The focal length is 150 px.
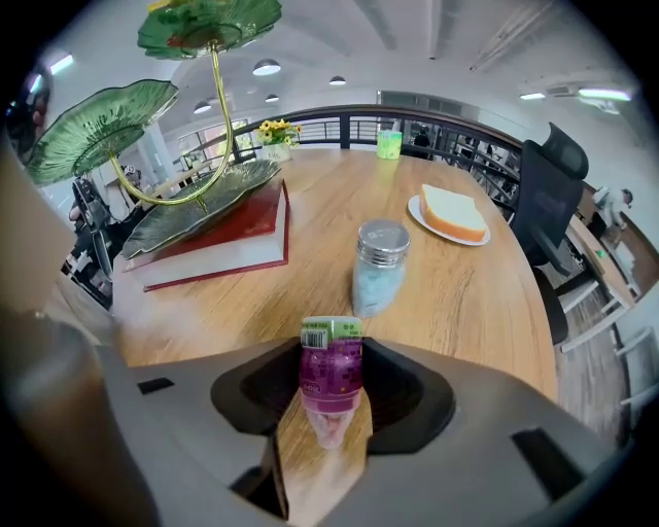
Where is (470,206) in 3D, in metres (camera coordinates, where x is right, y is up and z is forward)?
(0.241, 0.098, 0.207)

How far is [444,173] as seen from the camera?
0.43 meters

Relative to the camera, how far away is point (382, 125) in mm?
4656

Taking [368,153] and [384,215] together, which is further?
[368,153]

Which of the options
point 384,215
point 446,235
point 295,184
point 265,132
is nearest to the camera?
point 446,235

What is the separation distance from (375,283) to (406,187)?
0.34 metres

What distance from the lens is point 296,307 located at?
0.15 meters

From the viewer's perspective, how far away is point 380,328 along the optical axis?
5.04 inches

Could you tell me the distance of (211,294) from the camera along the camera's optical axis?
16.1 centimetres

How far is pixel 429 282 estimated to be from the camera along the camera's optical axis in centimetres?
15.5

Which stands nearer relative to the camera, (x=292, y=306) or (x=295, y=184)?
(x=292, y=306)

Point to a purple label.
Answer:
[332, 381]

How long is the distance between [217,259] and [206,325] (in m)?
0.08

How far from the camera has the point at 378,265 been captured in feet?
0.28

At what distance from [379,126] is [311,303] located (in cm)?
728.7

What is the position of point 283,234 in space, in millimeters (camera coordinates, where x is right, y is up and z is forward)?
(-67, 41, 213)

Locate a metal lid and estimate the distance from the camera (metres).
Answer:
(384, 239), 0.083 metres

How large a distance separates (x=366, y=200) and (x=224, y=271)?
268mm

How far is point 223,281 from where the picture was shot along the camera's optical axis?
17.4cm

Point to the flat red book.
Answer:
[221,242]
